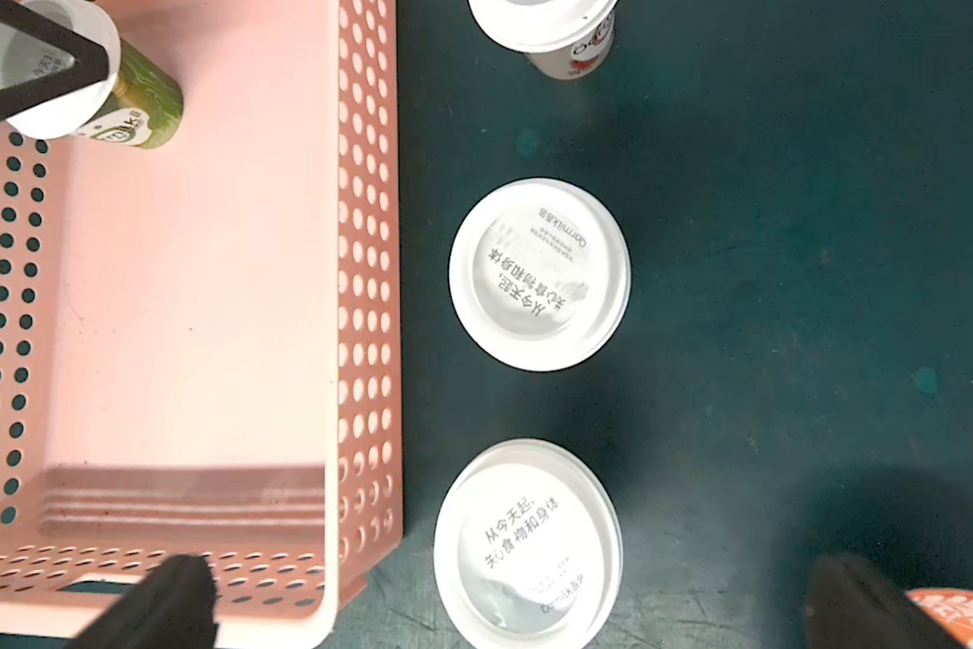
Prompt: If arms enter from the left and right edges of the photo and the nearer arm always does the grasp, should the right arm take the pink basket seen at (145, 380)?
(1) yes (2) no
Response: (2) no

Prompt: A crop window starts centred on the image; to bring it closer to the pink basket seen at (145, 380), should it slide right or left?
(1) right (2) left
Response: (2) left

